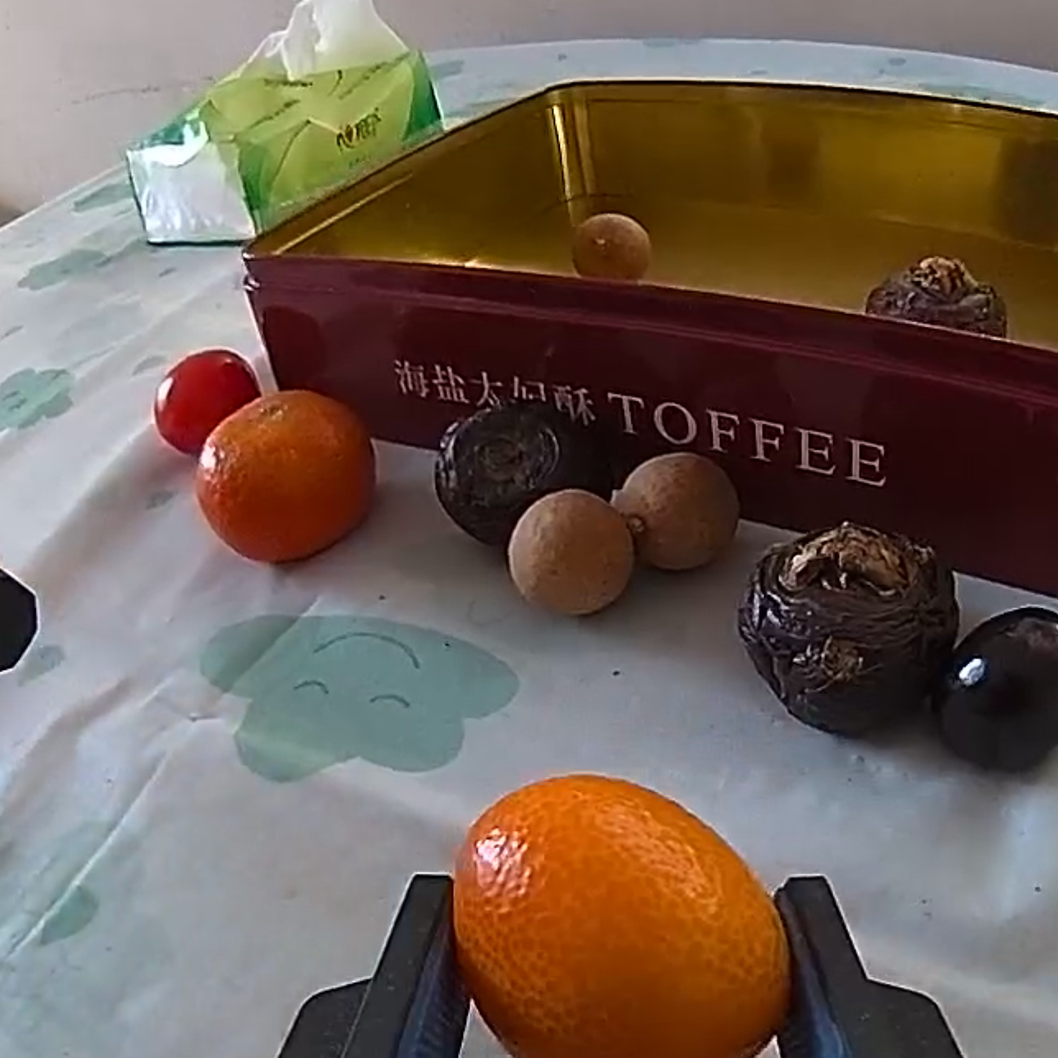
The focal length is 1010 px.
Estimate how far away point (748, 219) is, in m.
0.339
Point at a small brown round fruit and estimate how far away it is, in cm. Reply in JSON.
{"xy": [608, 245], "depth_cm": 28.9}
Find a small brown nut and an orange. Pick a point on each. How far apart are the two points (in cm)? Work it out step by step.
Small brown nut: at (572, 542), depth ≈ 18.5 cm
Orange: at (618, 935), depth ≈ 9.7 cm
Difference in the image plane ≈ 4.8 cm
Depth difference = 18.5 − 9.7 = 8.8 cm
Distance = √(difference in the image plane² + depth difference²) = √(4.8² + 8.8²) = 10.0 cm
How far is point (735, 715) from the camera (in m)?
0.174
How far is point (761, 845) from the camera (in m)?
0.153
